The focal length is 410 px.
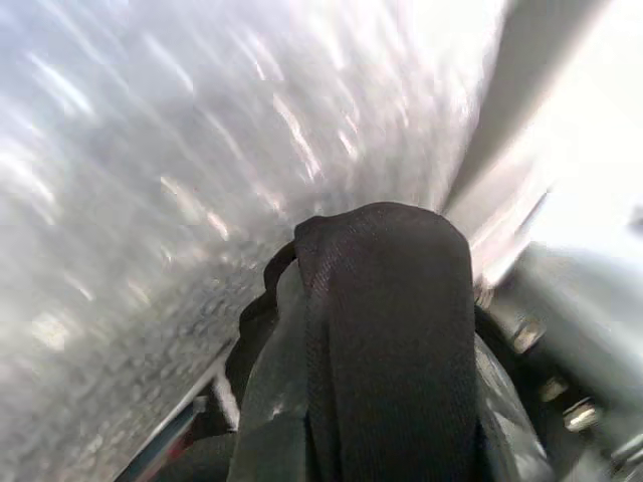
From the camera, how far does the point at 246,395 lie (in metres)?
0.068

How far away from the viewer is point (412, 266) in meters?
0.063

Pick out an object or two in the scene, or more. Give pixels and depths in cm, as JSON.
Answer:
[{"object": "black garment", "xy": [382, 330], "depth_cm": 5.9}]

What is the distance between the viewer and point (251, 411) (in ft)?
0.210

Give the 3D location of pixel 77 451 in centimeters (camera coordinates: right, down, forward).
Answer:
(-7.0, 6.0, 11.8)

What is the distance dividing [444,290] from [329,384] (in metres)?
0.022

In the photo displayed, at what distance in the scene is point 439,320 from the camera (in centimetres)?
6.1

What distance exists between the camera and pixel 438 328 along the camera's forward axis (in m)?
0.061

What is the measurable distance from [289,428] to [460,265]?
3.6 centimetres

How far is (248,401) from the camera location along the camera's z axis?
0.216 feet

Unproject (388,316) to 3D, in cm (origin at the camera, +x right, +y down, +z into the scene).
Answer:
(0.9, 1.1, 6.0)

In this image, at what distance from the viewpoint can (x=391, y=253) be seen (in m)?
0.063

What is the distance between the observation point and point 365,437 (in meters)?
0.055

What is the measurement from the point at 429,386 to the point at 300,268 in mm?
28
